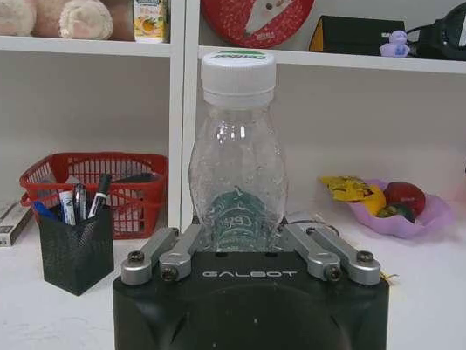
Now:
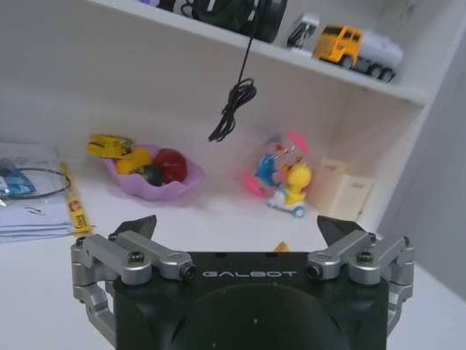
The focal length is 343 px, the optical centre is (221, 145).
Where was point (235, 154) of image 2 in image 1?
[455, 176]
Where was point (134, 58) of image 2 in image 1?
[352, 101]
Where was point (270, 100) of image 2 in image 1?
out of view
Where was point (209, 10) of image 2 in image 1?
[461, 45]
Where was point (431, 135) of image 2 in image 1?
out of view
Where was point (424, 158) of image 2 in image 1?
out of view
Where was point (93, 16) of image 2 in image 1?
[315, 71]
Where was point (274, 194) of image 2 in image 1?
out of view
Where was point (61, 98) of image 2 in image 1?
[291, 150]
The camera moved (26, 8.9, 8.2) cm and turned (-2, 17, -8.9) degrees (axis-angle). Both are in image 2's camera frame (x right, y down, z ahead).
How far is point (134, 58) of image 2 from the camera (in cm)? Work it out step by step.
In image 1: (352, 101)
Lens distortion: small
Without the rotation = (352, 101) rotated by (2, -17, 8.9) degrees = (251, 104)
Disparity in x = 251 - 134 = 117 px
Pixels from centre = 251 - 221 = 30 px
Depth = (focal length * move right - pixels from centre * move ahead) / disparity = (343 * 26 - 30 * 8.2) / 117 = (8918 - 246) / 117 = 8672 / 117 = 74.1 cm
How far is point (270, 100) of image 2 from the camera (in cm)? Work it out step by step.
In image 1: out of view, so can't triangulate
Depth by eye ≈ 88.2 cm
